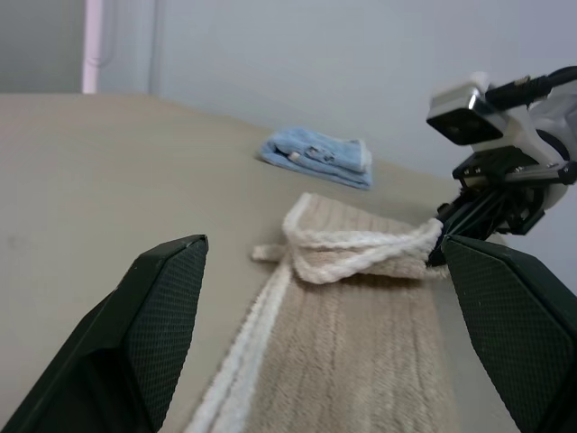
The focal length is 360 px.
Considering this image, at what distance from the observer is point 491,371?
79 millimetres

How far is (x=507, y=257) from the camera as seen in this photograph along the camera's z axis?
0.254 feet

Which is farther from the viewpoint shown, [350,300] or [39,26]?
[39,26]

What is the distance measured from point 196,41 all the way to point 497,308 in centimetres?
86.0

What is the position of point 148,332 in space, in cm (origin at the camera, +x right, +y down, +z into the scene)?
(-2.6, 2.1, 6.5)

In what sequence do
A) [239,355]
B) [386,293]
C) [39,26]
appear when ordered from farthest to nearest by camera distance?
[39,26]
[386,293]
[239,355]

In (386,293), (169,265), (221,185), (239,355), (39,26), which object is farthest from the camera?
(39,26)

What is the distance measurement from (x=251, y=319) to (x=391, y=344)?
7.9 cm

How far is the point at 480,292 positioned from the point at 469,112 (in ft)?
0.588

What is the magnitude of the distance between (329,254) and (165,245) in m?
0.151

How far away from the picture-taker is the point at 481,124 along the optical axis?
23.0 cm

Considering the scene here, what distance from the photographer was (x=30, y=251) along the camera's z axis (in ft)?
0.692

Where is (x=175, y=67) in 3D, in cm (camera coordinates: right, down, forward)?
(-26.4, -35.0, 81.1)

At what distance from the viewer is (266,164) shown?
484 mm

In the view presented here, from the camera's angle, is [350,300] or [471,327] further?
[350,300]

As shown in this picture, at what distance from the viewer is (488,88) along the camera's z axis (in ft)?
0.736

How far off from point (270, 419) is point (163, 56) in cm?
85.6

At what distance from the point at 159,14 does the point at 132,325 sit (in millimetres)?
902

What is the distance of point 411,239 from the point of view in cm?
24.0

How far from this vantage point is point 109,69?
823mm

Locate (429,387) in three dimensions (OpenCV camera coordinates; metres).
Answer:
(0.070, 0.084, 0.174)

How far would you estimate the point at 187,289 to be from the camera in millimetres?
88

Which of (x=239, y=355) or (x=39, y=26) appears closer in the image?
(x=239, y=355)
